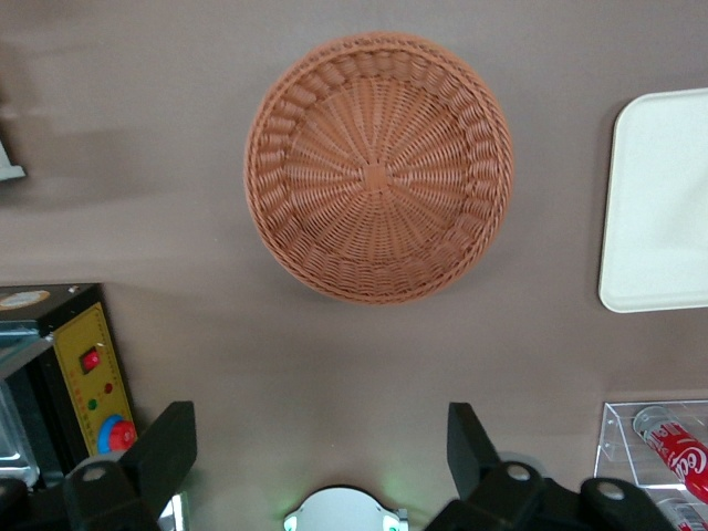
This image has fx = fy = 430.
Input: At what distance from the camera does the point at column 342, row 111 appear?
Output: 0.485 m
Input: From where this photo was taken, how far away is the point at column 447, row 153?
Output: 0.496 m
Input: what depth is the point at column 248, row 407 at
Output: 0.643 m
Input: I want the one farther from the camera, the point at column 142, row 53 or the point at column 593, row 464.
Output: The point at column 593, row 464
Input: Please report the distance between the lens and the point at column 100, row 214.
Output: 0.552 m
